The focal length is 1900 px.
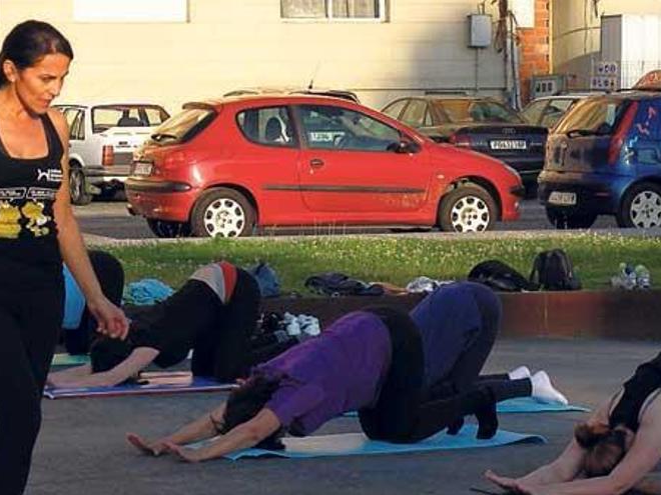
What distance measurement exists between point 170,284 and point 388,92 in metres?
19.8

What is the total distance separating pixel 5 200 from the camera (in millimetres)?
6254

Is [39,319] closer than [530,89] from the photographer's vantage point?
Yes

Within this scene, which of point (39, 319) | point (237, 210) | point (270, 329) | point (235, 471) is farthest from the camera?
point (237, 210)

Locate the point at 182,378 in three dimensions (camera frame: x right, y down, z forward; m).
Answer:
(-0.81, 0.72, 10.48)

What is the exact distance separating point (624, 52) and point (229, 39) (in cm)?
672

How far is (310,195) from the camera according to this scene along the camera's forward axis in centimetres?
1939

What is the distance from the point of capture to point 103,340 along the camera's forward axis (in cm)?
1010

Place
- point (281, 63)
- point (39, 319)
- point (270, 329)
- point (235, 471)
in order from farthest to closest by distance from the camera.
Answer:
point (281, 63) → point (270, 329) → point (235, 471) → point (39, 319)

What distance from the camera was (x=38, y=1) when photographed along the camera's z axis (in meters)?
31.5

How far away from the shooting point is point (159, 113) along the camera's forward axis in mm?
28207

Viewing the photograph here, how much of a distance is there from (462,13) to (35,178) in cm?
2766

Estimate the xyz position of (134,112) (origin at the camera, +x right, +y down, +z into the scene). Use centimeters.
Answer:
(-288, -199, 2797)

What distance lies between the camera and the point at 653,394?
23.3ft

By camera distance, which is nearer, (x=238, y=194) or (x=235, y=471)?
(x=235, y=471)

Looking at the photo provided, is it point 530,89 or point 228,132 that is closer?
point 228,132

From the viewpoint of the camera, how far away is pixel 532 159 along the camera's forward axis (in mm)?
26894

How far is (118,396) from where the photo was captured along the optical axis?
10.0 meters

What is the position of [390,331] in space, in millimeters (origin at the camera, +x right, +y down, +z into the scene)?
(253, 357, 8066)

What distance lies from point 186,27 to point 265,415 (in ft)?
81.1

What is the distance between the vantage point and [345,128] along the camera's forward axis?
64.1 ft

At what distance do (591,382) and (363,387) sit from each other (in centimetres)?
354

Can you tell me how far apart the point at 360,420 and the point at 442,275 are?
575 cm
